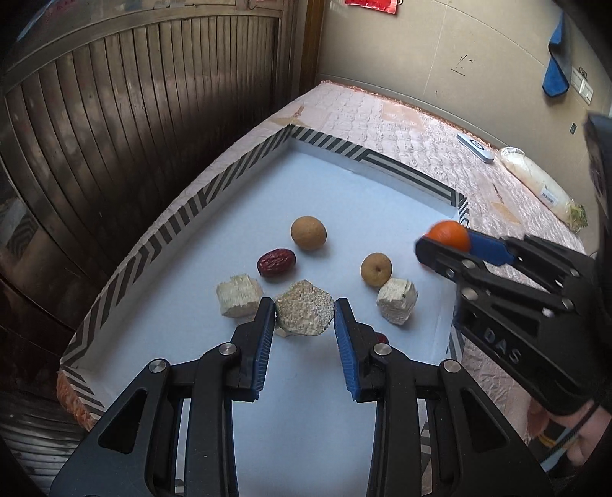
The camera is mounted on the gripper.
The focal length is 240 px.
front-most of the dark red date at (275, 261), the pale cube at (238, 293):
the pale cube
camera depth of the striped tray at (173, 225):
0.16 m
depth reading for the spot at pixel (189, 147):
0.35 m
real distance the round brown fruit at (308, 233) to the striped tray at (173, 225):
0.10 m
